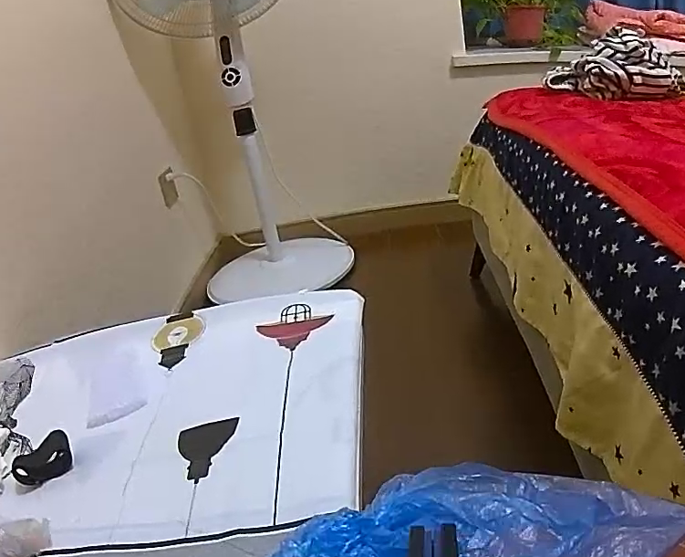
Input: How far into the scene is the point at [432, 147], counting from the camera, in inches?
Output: The depth is 62.4 inches.
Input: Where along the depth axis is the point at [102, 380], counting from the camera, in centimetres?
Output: 56.2 centimetres from the camera.
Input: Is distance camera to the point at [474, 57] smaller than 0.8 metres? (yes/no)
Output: No
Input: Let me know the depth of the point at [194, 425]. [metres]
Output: I'd estimate 0.459 metres.
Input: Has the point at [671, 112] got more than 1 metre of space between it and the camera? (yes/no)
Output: No
